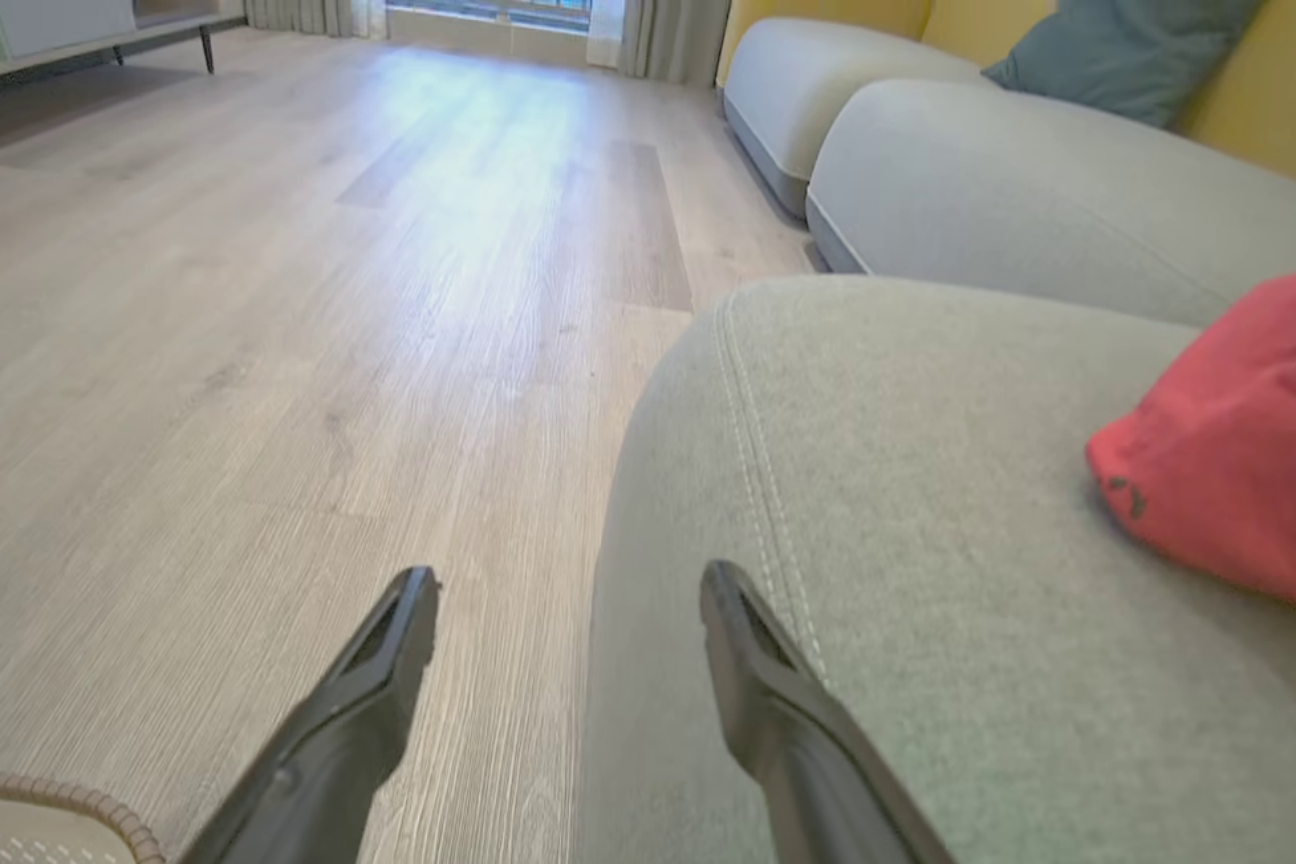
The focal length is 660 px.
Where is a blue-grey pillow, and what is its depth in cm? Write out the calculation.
Location: (1121, 55)
Opposite edges: (995, 63), (1218, 63)
Apparent size = 1218 − 995 = 223 px
True size ≈ 40.9 cm
Depth = focal length × true size ÷ apparent size = 660 × 40.9 ÷ 223 = 121.0 cm
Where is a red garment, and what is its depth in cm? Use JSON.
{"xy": [1250, 466], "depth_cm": 14.9}
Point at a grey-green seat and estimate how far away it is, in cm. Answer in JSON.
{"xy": [1138, 727], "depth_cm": 14.3}
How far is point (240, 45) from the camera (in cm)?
255.9
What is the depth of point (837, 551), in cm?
19.6
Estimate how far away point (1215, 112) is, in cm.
101.9
